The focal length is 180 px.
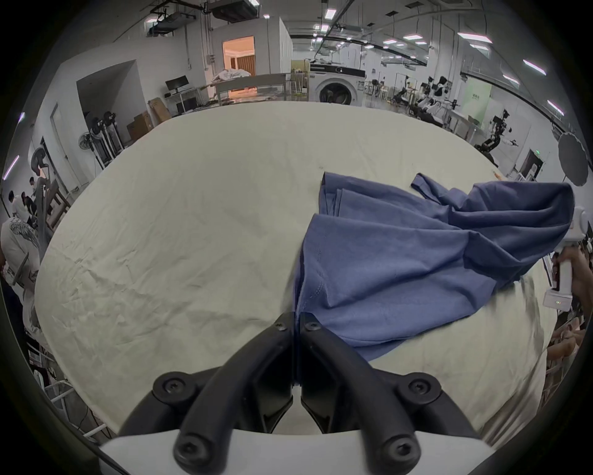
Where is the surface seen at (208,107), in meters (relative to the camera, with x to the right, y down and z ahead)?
(-2.689, -3.937, 3.876)

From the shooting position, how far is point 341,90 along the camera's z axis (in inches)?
57.03

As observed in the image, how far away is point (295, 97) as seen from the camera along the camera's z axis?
4.261 metres

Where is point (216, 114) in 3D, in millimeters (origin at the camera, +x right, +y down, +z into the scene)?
(-366, -558, 608)

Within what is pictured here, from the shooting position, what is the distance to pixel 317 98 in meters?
1.464

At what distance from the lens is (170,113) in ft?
11.545

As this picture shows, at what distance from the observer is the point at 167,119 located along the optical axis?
3292mm

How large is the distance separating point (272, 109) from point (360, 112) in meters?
0.380

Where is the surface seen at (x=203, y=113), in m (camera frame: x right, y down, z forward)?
(-0.475, -0.628, 0.656)

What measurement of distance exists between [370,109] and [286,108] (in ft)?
1.440

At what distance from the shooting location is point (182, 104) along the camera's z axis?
3477mm

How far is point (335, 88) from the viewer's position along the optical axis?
1437 millimetres

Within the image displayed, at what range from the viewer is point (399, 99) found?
16.924 feet

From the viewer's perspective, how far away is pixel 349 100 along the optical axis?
149.4 cm
